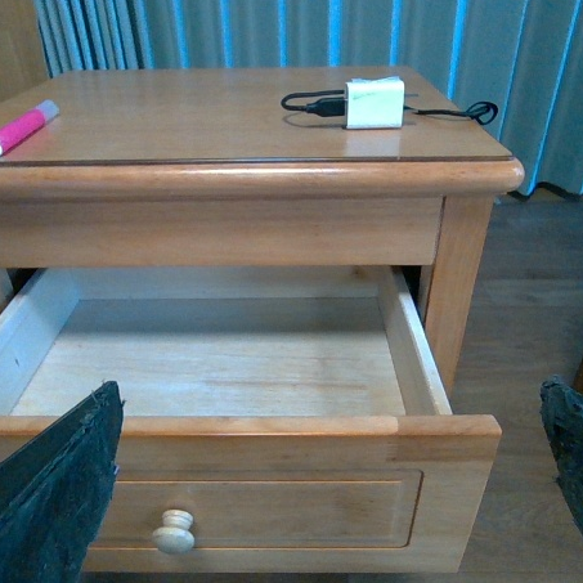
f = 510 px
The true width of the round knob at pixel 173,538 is 0.021 meters.
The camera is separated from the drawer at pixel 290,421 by 0.284 meters.
